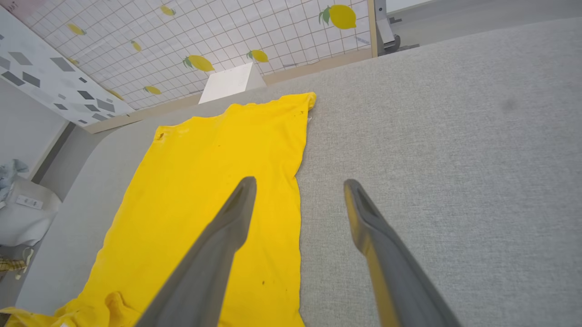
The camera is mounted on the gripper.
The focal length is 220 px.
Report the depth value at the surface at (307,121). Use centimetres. 32.3 centimetres
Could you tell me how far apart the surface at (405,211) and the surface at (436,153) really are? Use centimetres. 7.4 centimetres
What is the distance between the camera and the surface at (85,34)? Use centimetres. 83.3 centimetres
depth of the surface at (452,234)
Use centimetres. 19.9 centimetres
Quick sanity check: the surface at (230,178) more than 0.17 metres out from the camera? Yes
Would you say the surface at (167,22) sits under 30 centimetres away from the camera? No
